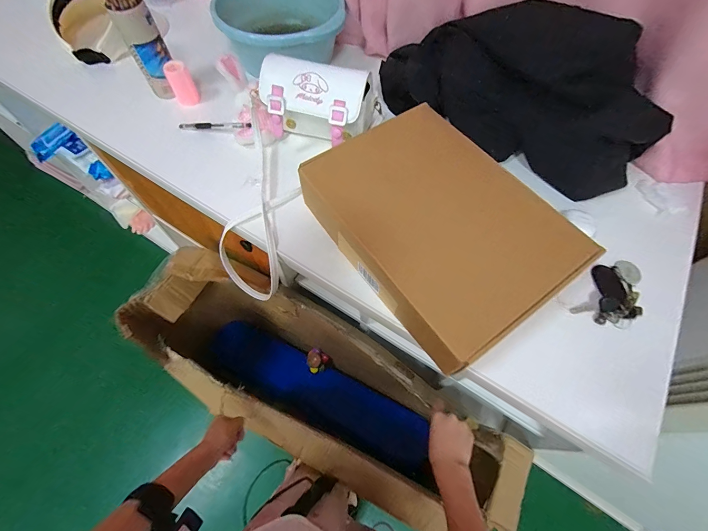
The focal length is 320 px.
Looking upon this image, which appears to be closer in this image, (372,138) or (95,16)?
(372,138)

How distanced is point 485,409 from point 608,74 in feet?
2.53

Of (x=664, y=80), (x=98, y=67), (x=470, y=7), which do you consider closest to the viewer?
(x=664, y=80)

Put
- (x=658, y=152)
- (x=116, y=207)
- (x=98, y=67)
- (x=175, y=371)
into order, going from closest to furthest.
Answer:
(x=658, y=152) < (x=98, y=67) < (x=175, y=371) < (x=116, y=207)

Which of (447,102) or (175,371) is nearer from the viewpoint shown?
(447,102)

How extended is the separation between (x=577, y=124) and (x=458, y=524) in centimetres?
62.9

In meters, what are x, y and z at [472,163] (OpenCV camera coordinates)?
(0.193, -0.167, 0.525)

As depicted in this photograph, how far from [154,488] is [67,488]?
0.75 meters

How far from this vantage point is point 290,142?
64.1 centimetres

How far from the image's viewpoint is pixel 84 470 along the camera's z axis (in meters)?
0.86

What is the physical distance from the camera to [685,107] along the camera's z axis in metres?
0.52

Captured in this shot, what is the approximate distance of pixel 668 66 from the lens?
49.9 cm

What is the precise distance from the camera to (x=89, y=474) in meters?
0.86

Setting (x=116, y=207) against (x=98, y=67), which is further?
(x=116, y=207)

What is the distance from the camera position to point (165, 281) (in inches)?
29.75

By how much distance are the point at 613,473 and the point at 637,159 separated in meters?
1.20

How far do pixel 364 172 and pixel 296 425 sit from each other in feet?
1.59

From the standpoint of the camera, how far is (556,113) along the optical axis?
1.838ft

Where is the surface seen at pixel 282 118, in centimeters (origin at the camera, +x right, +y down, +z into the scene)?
(-12.2, -25.2, 55.1)

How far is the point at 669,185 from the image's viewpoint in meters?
0.59

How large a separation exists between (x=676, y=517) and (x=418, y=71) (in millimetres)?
1495

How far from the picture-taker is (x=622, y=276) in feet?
1.63

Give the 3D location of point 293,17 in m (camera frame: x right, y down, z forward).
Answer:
(-0.149, -0.608, 0.790)
